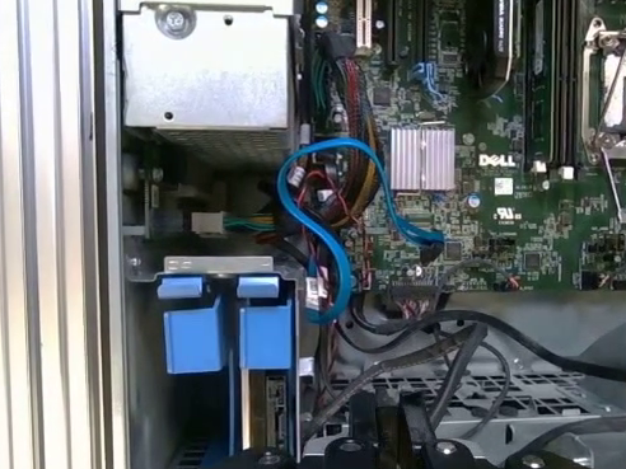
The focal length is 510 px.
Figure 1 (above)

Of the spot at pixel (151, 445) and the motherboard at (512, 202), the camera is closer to the spot at pixel (151, 445).
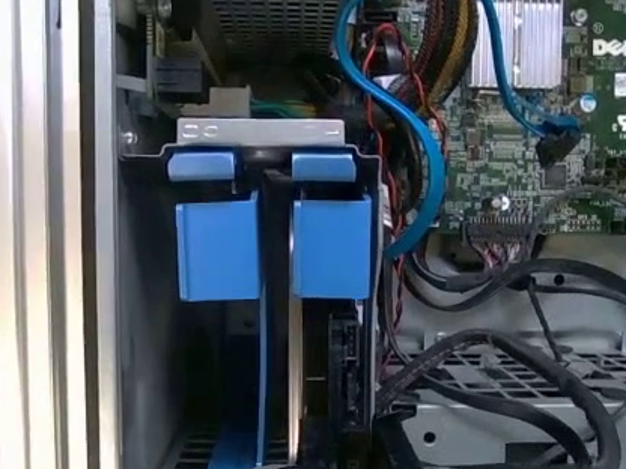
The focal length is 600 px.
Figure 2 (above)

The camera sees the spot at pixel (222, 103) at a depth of 20.4cm.
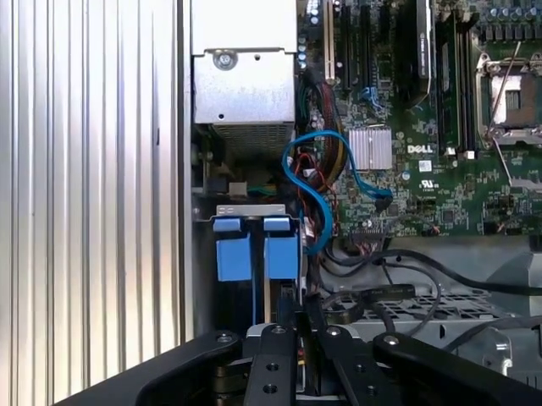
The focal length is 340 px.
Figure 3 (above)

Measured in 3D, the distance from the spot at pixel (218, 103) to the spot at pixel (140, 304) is 25.6cm.
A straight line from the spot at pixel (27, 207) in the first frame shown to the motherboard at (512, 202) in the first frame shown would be 33.5cm long.
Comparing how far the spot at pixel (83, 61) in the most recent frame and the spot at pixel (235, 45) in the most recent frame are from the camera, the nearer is the spot at pixel (235, 45) in the most recent frame.
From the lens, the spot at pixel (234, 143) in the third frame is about 26.1cm away.
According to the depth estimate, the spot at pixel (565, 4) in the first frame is 33.6cm from the camera.
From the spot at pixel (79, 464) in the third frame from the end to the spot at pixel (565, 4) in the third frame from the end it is 46.4cm.
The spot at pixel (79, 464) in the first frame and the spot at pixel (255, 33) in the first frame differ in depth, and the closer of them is the spot at pixel (255, 33) in the first frame.
